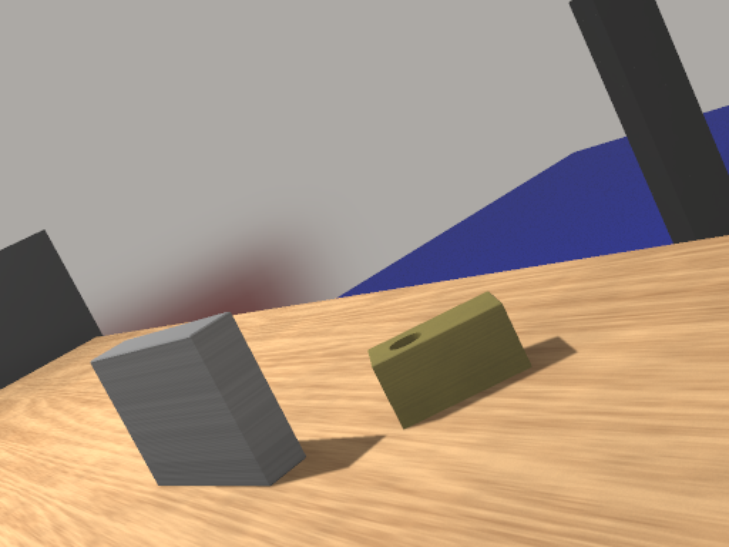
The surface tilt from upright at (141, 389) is 0 deg.
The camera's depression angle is 9 deg.
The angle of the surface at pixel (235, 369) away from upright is 0 deg.
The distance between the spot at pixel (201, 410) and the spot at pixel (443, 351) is 12.5 centimetres.
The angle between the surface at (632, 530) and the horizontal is 0 deg.
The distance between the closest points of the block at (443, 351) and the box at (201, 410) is 5.0 centimetres.
